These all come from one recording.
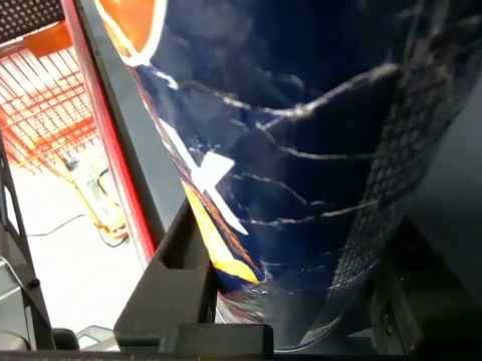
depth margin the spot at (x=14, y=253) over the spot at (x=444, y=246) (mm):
190
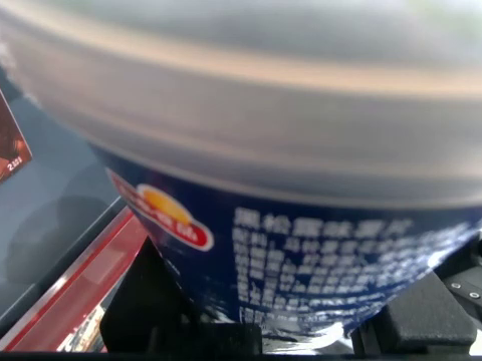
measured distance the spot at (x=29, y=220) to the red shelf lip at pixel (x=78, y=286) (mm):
57
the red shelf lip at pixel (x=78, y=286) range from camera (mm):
219
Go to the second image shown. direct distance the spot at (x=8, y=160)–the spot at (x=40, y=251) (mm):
66
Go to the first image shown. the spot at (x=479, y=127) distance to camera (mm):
203
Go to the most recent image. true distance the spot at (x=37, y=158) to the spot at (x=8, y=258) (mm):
75
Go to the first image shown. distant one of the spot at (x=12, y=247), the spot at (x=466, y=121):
spot at (x=12, y=247)
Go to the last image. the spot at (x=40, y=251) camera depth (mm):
217
